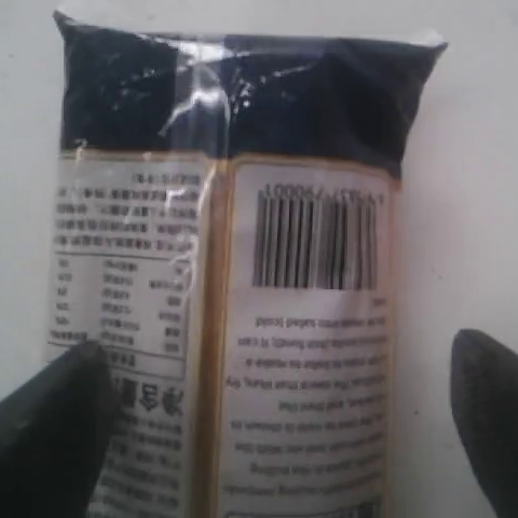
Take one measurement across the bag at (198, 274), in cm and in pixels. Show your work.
Real size ≈ 8.2 cm
Edges: (52, 263), (390, 289)
Size in pixels = √((390 − 52)² + (289 − 263)²) = 339 px
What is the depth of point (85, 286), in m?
0.123
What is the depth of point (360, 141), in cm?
12.5
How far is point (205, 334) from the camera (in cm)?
11.6
